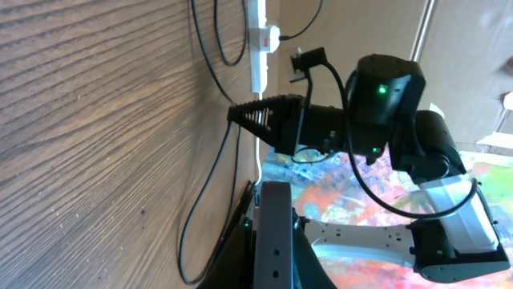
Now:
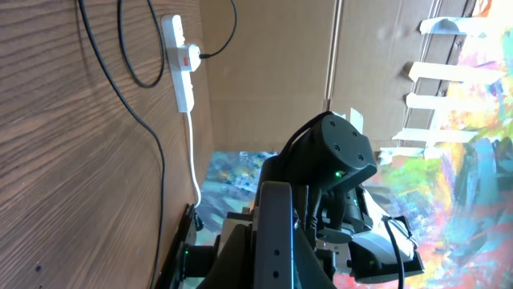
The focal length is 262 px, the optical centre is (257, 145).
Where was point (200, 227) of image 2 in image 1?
[258, 204]
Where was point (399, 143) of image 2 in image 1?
[485, 148]
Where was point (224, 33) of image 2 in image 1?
[302, 15]
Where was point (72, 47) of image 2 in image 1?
[180, 24]
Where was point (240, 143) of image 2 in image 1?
hidden
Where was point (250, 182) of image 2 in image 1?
[307, 169]
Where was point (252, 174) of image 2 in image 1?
[311, 161]
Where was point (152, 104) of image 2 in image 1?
[232, 82]
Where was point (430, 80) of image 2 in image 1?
out of view
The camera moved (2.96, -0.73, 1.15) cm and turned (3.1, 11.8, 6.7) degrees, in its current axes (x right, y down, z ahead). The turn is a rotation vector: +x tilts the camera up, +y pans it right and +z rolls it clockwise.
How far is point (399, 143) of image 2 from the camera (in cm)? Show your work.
Match in image 1: (485, 148)
Lens distortion: small
With the camera's turn undone = (485, 148) rotated by (-3.1, -11.8, -6.7) degrees = (403, 141)
Disparity in x = 403 - 399 = 4 px, too small to triangulate
Depth by eye ≈ 102.9 cm
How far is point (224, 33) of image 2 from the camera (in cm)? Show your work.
Match in image 1: (302, 15)
Lens distortion: small
With the camera's turn undone = (302, 15) rotated by (-3.1, -11.8, -6.7) degrees = (233, 32)
Disparity in x = 233 - 224 = 9 px, too small to triangulate
Depth by eye ≈ 85.1 cm
